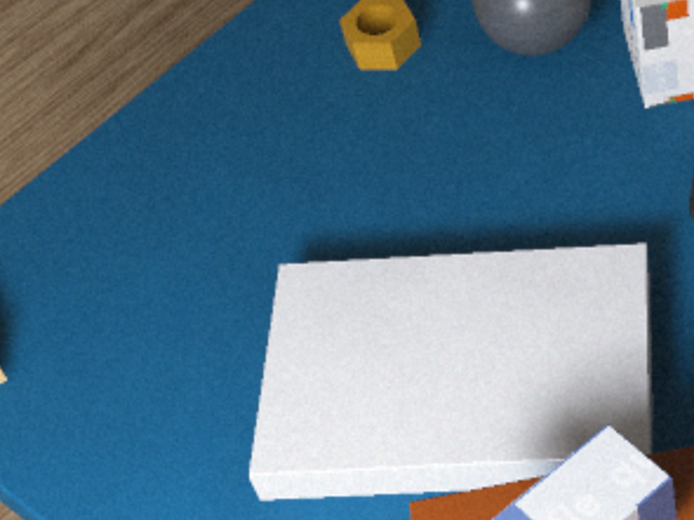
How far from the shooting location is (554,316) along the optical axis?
0.839 m

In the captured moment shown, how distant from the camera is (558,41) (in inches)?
37.76

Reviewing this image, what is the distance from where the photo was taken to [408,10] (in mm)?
1005

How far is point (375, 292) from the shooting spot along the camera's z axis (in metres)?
0.872

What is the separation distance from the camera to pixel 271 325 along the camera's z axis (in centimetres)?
87.2

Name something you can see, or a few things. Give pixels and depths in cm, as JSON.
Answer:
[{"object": "box", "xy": [450, 370], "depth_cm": 83.1}]
